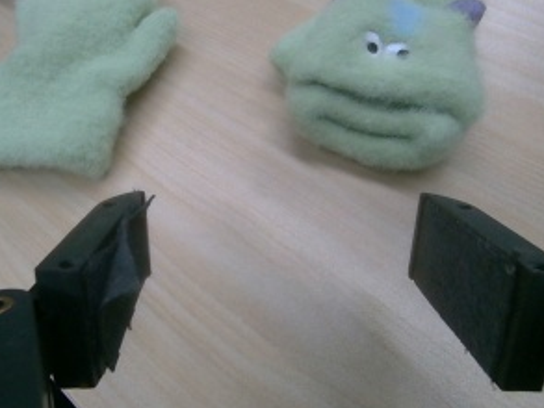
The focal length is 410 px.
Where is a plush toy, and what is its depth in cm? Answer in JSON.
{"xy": [375, 63], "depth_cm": 14.4}
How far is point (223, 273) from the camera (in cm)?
13.8
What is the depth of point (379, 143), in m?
0.143
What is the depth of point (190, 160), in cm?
16.3
